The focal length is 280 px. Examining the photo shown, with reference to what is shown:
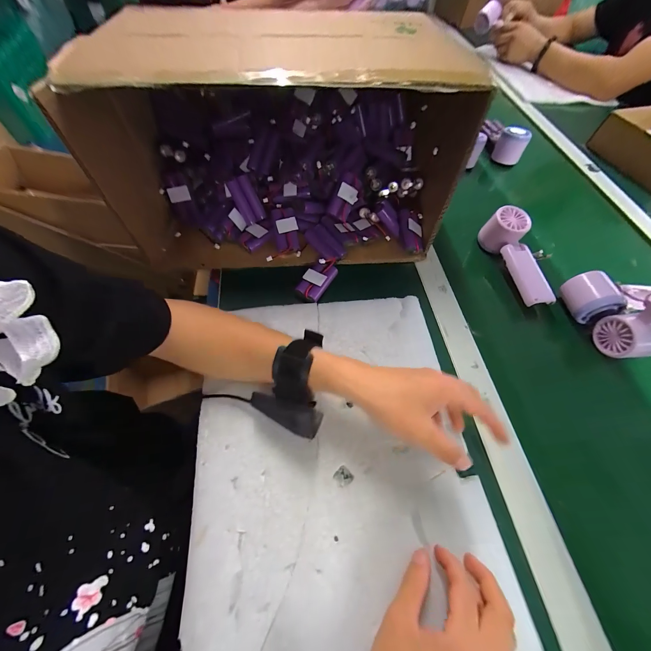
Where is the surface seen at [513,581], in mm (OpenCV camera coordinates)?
(168, 229, 255)

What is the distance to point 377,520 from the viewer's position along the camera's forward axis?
269 millimetres

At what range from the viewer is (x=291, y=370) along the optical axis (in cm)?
26.5

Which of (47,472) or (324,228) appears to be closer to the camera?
(47,472)

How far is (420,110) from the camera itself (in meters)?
0.42

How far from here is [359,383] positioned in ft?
0.80

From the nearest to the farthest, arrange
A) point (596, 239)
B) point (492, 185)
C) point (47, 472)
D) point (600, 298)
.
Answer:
1. point (47, 472)
2. point (600, 298)
3. point (492, 185)
4. point (596, 239)

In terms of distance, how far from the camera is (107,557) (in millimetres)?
224

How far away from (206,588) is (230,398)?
0.516 ft

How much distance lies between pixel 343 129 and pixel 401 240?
0.667 ft

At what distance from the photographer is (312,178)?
43.8 centimetres

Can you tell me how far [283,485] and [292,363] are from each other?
0.12m

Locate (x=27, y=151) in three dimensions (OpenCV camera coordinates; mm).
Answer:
(-686, -399, 655)

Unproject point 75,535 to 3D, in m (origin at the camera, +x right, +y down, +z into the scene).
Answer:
(-0.182, 0.153, 0.207)

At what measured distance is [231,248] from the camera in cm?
43.5

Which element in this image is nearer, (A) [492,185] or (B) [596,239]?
(A) [492,185]

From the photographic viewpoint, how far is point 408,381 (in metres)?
0.25

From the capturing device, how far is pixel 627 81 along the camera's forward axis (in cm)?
77.6

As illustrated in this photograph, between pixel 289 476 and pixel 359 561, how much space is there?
9.4cm

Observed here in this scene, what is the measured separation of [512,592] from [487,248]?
0.43m

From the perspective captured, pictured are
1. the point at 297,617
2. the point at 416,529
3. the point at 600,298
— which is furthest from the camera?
the point at 600,298

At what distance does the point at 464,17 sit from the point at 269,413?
1730 millimetres

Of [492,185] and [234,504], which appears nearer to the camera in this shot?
[234,504]
